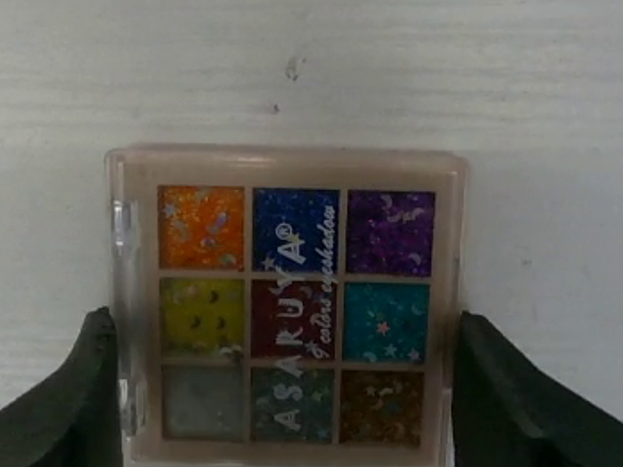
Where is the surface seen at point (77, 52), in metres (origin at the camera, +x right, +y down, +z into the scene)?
(-0.047, -0.037, 0.142)

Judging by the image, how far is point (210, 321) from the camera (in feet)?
0.45

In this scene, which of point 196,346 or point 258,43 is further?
point 258,43

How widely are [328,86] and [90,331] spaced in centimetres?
6.9

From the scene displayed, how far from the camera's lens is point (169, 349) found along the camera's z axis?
0.450 ft

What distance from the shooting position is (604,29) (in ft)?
0.46

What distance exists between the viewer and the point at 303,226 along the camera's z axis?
0.13 meters

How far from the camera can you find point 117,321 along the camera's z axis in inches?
5.60

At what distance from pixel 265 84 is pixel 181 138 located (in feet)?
0.07

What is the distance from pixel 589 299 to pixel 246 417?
0.255ft

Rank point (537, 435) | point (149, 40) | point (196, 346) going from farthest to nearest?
point (149, 40) > point (196, 346) > point (537, 435)

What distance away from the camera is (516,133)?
0.477ft

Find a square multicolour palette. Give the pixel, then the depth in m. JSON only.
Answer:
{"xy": [290, 314], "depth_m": 0.136}

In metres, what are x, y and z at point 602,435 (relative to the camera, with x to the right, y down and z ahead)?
(0.035, 0.025, 0.085)

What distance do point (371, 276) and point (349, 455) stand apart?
3.9 cm

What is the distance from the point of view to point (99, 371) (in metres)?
0.10

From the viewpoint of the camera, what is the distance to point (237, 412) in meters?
0.14

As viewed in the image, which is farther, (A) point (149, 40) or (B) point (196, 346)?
(A) point (149, 40)
